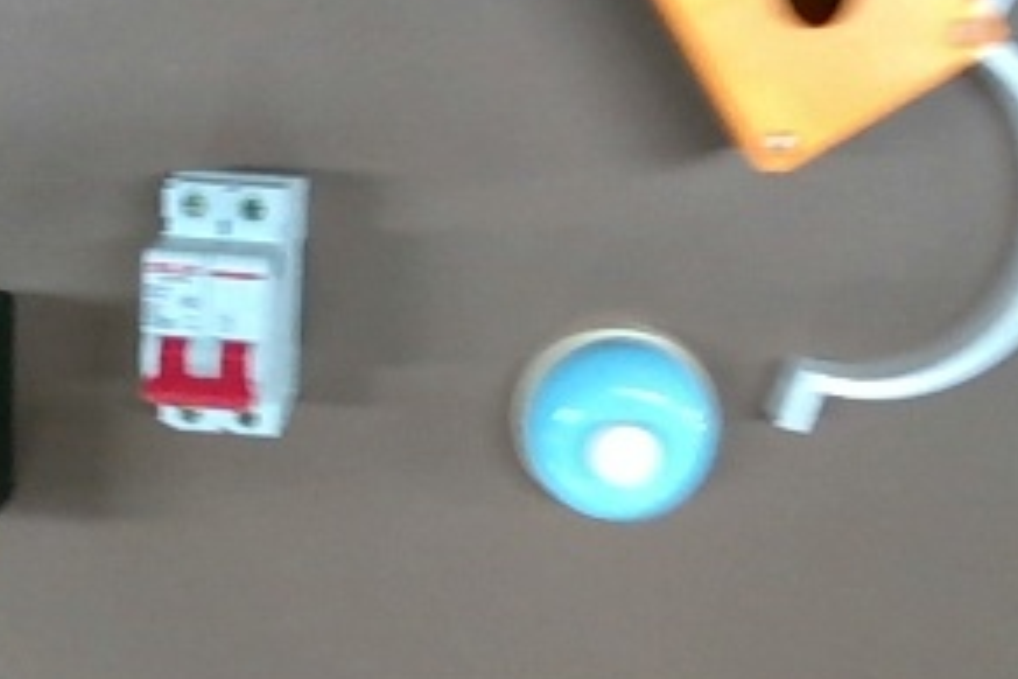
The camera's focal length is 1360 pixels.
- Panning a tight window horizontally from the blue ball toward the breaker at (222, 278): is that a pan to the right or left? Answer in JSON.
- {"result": "left"}
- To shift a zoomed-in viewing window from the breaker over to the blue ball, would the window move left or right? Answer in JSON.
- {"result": "right"}
